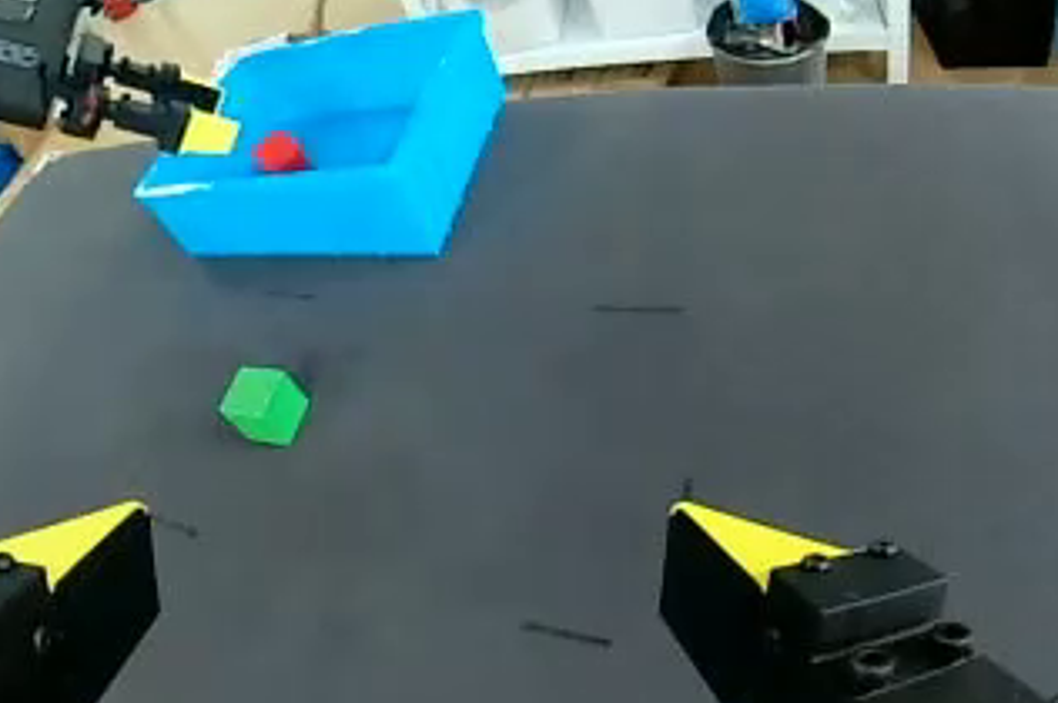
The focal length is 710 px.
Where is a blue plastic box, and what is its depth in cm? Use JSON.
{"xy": [423, 115], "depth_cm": 39.5}
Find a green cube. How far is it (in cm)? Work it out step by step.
Location: (266, 406)
Edge pixels: (229, 386), (304, 424)
Span in the image = √((304 − 229)² + (424 − 386)²) = 84 px
True span ≈ 4.5 cm
Distance = focal length × true span ÷ span in the image = 710 × 4.5 ÷ 84 = 38.0 cm
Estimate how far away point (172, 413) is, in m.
0.415
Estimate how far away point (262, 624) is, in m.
0.296
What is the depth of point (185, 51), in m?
2.920
